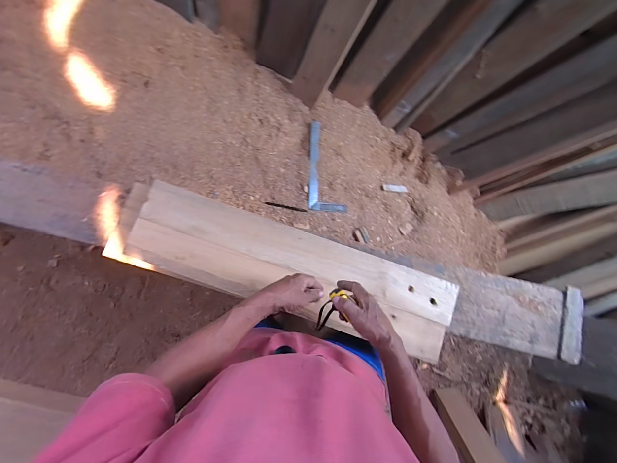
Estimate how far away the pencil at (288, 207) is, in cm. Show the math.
Edges: (264, 202), (307, 211)
Actual size across the view ≈ 14.7 cm
Apparent size = √((307 − 264)² + (211 − 202)²) = 44 px
Focal length ≈ 290 px
Depth = focal length × actual size / apparent size = 290 × 14.7 / 44 = 96.9 cm
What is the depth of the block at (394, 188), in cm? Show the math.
Edges: (381, 187), (407, 189)
Actual size across the view ≈ 9.4 cm
Apparent size = √((407 − 381)² + (189 − 187)²) = 26 px
Depth = focal length × actual size / apparent size = 290 × 9.4 / 26 = 104.8 cm
